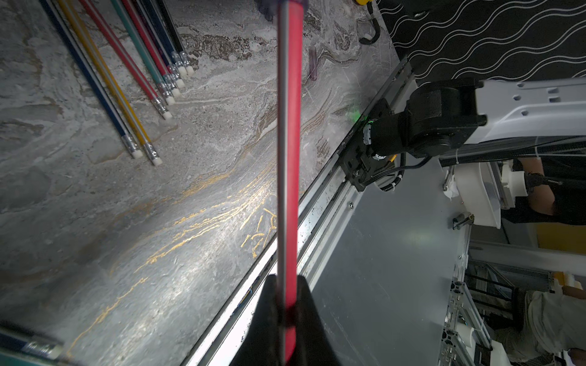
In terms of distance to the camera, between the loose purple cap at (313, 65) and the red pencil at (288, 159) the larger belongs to the loose purple cap.
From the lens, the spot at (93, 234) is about 15 cm away.
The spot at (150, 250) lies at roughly 17 cm from the camera.
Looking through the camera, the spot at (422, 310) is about 43 cm away.
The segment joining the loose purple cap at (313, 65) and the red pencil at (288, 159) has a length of 29 cm.
